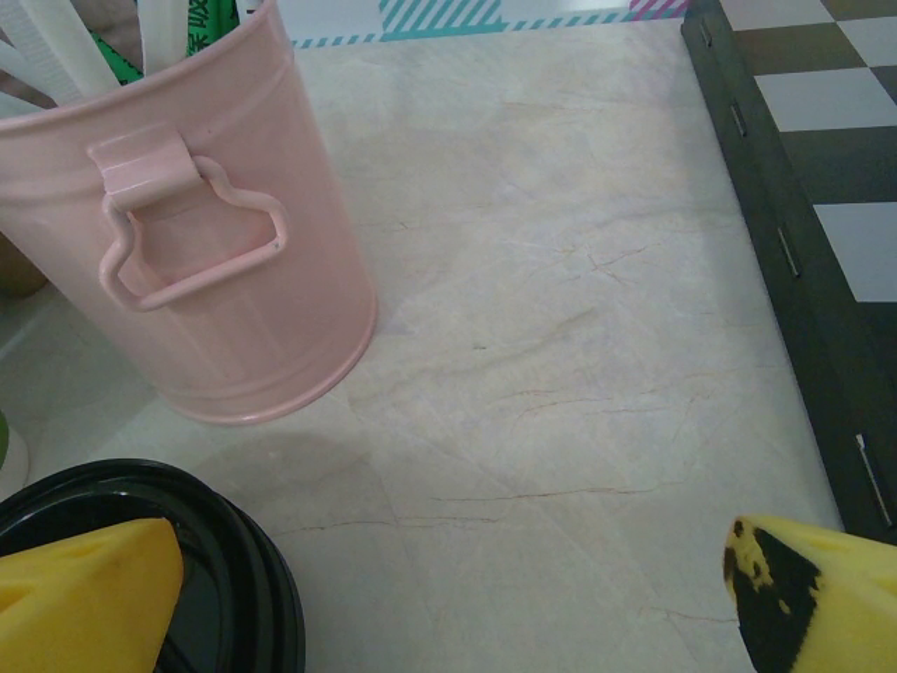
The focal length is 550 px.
Query: To center the gripper on the pink bucket located at (175, 202), go left or right?
Result: left
Query: teleop check: sideways distance from claw to the checkerboard located at (820, 56) (centimeters)?
Result: 14.8 cm right
Query: Distance from the jaw tips to the checkerboard located at (820, 56) along the approach axis (centimeters)?
Result: approximately 17.7 cm
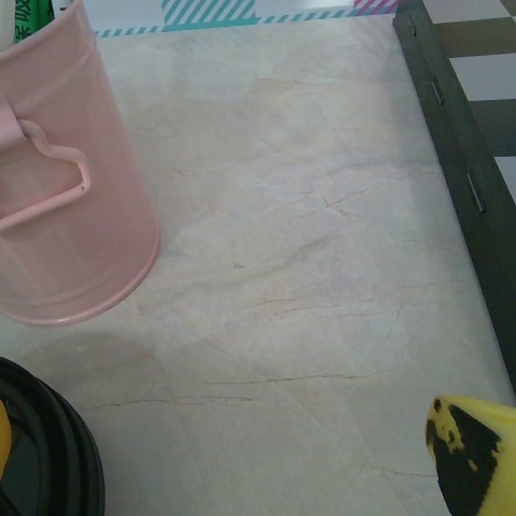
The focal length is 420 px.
Query: To center the gripper on the checkerboard located at (500, 43), go left or right?
Result: right
Query: teleop check: sideways distance from claw to the pink bucket located at (3, 153) (centimeters)?
Result: 6.3 cm left
Query: Distance from the jaw tips to the pink bucket located at (3, 153) along the approach axis (centimeters)?
Result: approximately 5.7 cm
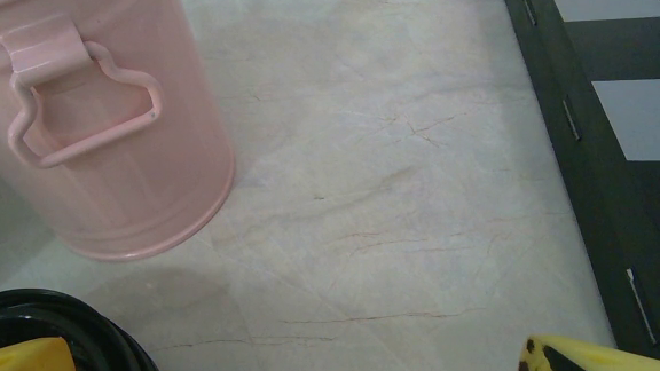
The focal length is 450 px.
Query: To center the gripper on the pink bucket located at (68, 77), go left or right?
Result: left
Query: Distance from the jaw tips to the pink bucket located at (68, 77) along the approach axis (centimeters)?
Result: approximately 5.7 cm
